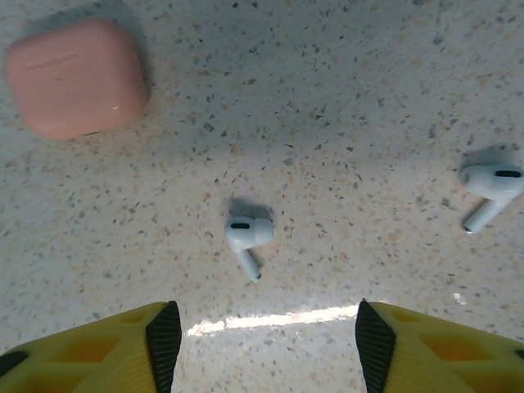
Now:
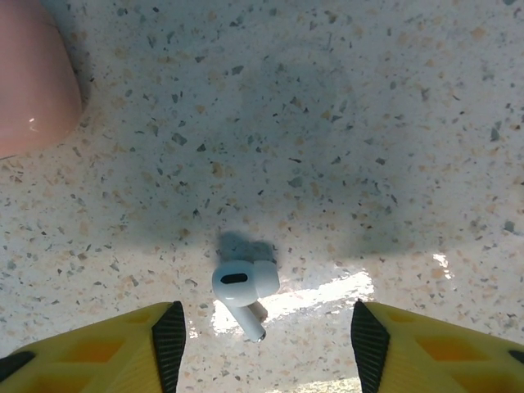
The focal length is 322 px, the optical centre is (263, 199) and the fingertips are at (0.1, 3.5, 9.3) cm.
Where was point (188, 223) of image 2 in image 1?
[210, 189]
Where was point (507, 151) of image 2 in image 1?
[441, 146]
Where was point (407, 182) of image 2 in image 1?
[369, 165]
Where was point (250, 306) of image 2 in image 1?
[250, 253]
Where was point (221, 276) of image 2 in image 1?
[231, 223]
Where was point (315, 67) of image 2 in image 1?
[305, 81]
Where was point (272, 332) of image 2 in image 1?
[266, 277]
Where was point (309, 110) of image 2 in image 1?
[299, 111]
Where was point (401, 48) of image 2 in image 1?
[364, 70]
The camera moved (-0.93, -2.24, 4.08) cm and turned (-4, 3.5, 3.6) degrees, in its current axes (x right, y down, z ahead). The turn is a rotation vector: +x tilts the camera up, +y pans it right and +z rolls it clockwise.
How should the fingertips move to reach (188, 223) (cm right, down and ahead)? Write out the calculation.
Same point in image 1: (210, 189)
Lens distortion: small
Corrected for the turn = (210, 189) rotated by (4, -3.5, -3.6) degrees = (188, 170)
Parallax in y = 170 - 223 = -53 px
Pixels from centre = 170 - 199 = -29 px
Depth = (focal length × move down - pixels from centre × move ahead) / parallax = (322 × (-2.24) - (-29) × 4.08) / (-53) = (-721.28 - (-118.32)) / (-53) = -602.96 / (-53) = 11.4 cm
Right of the camera = (x - centre x) × depth / focal length = (188 - 263) × 11.4 / 322 = -2.7 cm
Down from the camera = (y - centre y) × depth / focal length = (223 - 199) × 11.4 / 322 = 0.8 cm
From the fingertips = (right, down, depth) - fingertips = (-2.7, 0.8, 11.4) - (0.1, 3.5, 9.3) = (-2.8, -2.7, 2.1) cm
Would closing now pinch that exact spot? no
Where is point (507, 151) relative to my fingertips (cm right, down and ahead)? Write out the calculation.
Same point in image 1: (441, 146)
Lens distortion: small
Corrected for the turn = (441, 146) rotated by (4, -3.5, -3.6) degrees = (414, 114)
Parallax in x = 414 - 507 = -93 px
Pixels from centre = 414 - 263 = 151 px
Depth = (focal length × move right - pixels from centre × move ahead) / parallax = (322 × (-0.93) - 151 × 4.08) / (-93) = (-299.46 - 616.08) / (-93) = -915.54 / (-93) = 9.8 cm
Right of the camera = (x - centre x) × depth / focal length = (507 - 263) × 9.8 / 322 = 7.4 cm
Down from the camera = (y - centre y) × depth / focal length = (151 - 199) × 9.8 / 322 = -1.5 cm
From the fingertips = (right, down, depth) - fingertips = (7.4, -1.5, 9.8) - (0.1, 3.5, 9.3) = (7.3, -5.0, 0.5) cm
Would closing now pinch that exact spot? no
